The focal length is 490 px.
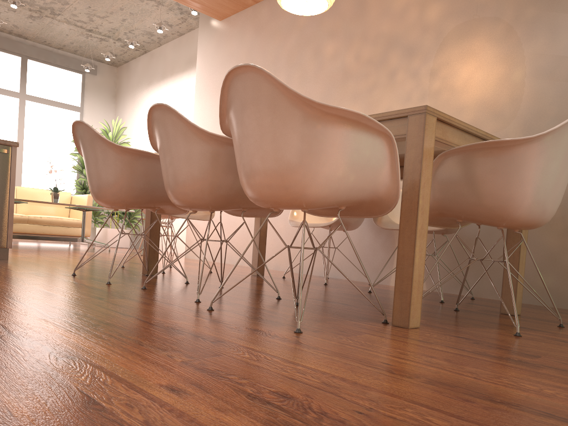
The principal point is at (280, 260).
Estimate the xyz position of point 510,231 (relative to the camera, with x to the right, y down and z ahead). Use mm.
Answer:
(1154, -148, 2460)

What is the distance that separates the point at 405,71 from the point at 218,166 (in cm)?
234

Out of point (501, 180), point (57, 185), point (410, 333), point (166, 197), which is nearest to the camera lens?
point (410, 333)

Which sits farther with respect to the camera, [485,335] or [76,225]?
[76,225]

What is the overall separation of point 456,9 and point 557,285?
6.83 ft

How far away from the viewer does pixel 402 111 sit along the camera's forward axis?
1.83m

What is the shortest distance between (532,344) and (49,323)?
1537mm

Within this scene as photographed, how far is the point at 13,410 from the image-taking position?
0.74 meters

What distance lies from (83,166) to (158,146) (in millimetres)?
6615

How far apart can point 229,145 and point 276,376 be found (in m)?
1.36

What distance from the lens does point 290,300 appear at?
2422 millimetres

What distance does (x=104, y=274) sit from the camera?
3.09 metres

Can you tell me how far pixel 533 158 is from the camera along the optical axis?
1828 millimetres

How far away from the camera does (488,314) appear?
7.87 ft

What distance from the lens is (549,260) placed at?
3.04 meters

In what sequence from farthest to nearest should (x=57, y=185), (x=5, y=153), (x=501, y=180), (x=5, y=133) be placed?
1. (x=57, y=185)
2. (x=5, y=133)
3. (x=5, y=153)
4. (x=501, y=180)

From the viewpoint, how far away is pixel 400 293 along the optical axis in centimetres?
182

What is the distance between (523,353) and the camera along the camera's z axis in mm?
1478

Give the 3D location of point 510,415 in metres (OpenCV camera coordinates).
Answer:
(0.42, 0.28, 0.89)

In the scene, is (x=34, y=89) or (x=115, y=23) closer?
(x=115, y=23)

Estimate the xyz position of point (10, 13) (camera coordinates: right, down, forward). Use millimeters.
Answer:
(-4016, -3681, 7282)

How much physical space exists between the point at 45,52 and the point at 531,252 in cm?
855

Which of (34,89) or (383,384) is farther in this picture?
(34,89)
